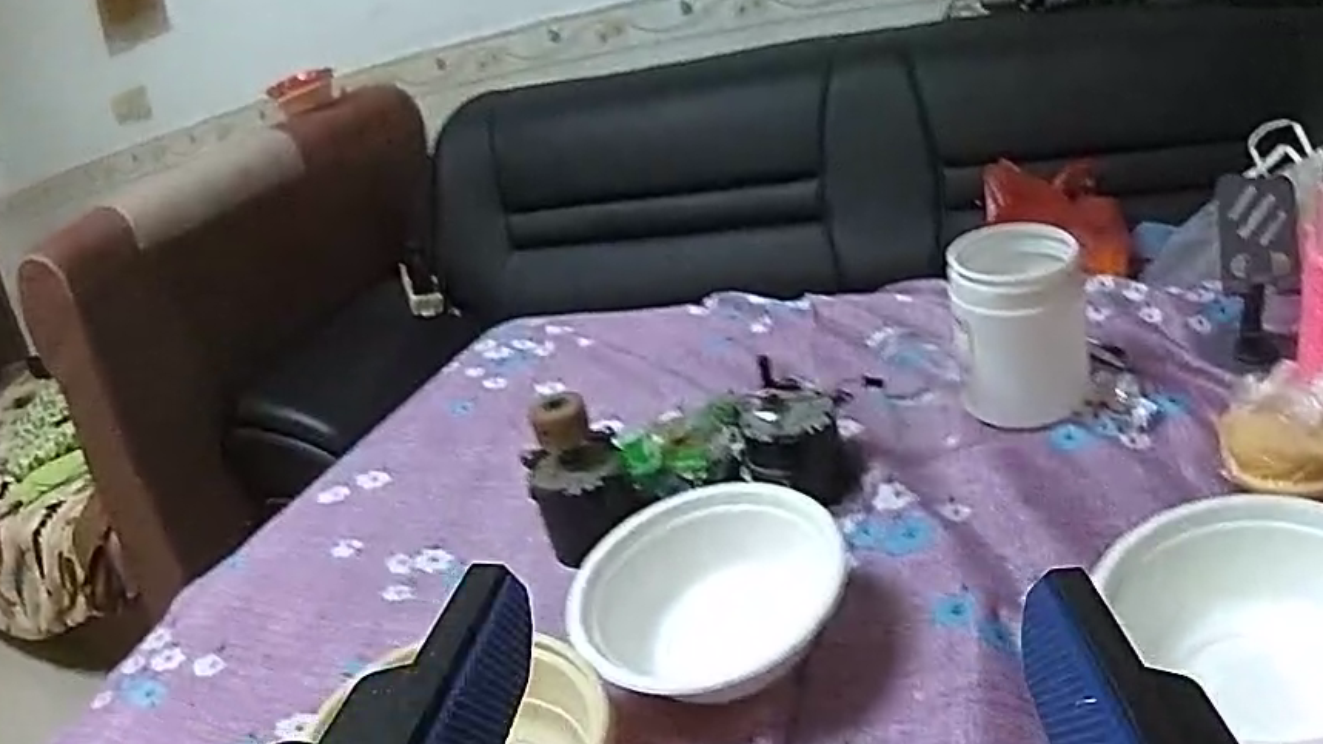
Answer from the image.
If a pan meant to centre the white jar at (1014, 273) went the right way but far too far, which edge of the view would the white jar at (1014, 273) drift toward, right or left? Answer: left
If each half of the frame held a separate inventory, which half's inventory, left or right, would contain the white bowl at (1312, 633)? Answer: right
